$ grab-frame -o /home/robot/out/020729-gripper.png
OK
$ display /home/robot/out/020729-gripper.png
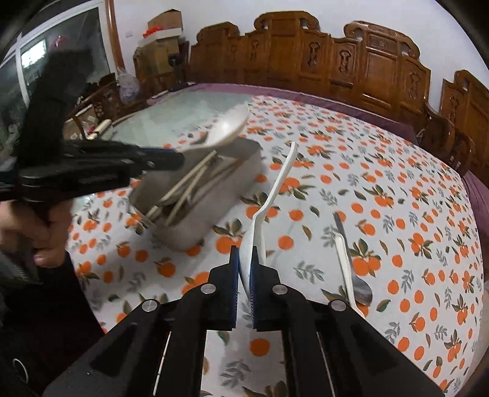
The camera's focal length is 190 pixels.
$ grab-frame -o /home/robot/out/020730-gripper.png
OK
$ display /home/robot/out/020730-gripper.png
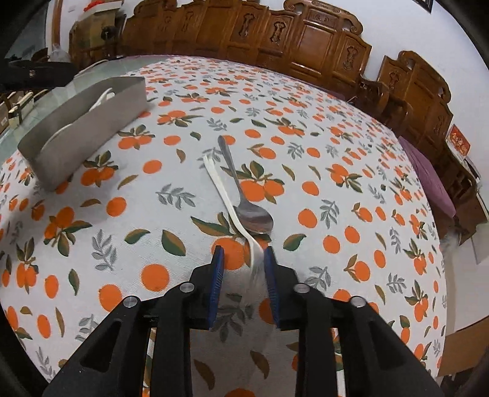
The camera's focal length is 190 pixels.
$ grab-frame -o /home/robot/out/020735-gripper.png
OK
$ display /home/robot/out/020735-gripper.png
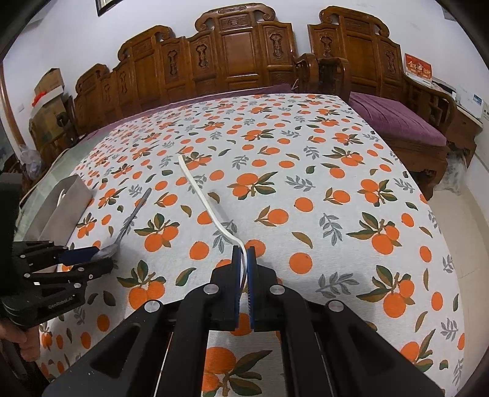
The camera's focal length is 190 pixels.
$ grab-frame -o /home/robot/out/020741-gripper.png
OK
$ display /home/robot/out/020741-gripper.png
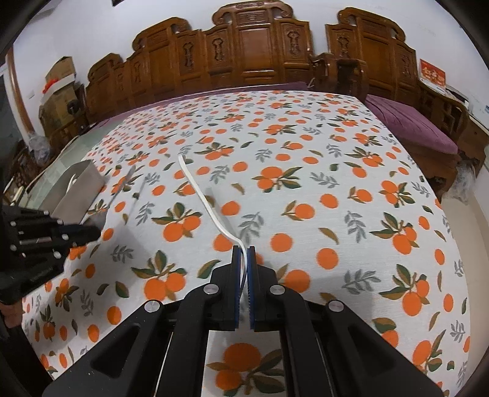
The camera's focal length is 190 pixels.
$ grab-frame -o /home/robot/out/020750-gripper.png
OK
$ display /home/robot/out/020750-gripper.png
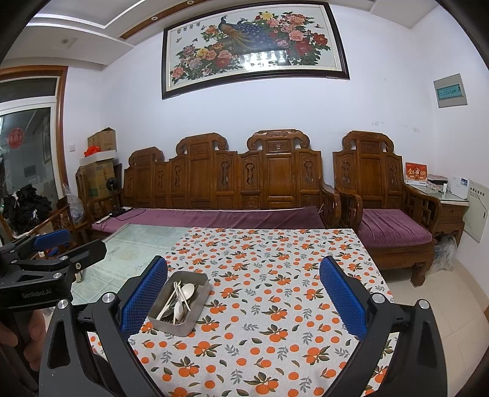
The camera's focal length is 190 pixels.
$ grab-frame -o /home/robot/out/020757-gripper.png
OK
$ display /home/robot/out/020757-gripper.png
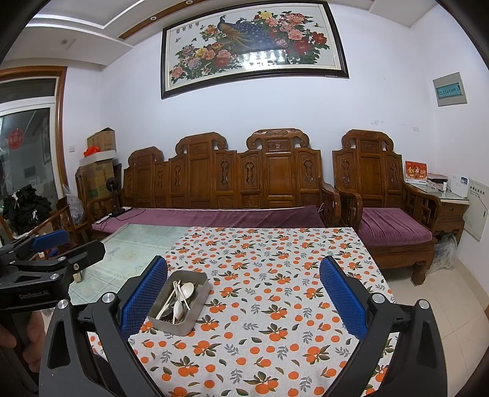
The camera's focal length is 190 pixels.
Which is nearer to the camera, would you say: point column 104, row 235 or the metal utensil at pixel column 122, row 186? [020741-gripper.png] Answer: Should be point column 104, row 235.
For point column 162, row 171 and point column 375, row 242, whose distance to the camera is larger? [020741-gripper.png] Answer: Point column 162, row 171.
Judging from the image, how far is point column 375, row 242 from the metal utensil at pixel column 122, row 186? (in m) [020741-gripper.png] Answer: About 0.362 meters, straight-line.
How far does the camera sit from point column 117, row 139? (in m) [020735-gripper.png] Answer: The depth is 0.490 meters.
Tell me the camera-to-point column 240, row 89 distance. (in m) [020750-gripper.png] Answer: 1.438 meters or so.
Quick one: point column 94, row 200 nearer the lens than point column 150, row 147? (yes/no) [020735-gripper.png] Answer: yes
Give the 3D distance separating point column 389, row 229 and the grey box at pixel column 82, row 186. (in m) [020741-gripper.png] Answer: 0.440 meters or so.
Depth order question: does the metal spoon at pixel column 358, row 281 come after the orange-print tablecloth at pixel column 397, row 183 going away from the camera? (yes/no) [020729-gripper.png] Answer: no
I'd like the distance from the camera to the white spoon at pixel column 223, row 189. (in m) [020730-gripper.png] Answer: Estimated at 0.174 meters.
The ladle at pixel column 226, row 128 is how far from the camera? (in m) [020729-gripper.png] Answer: The camera is 0.194 meters from the ladle at pixel column 226, row 128.
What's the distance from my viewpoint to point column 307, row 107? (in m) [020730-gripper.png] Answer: Point column 307, row 107 sits about 0.346 meters away.
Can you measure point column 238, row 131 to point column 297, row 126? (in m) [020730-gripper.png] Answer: Roughly 0.109 meters in a straight line.
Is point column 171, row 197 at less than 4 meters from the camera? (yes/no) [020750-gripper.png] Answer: yes
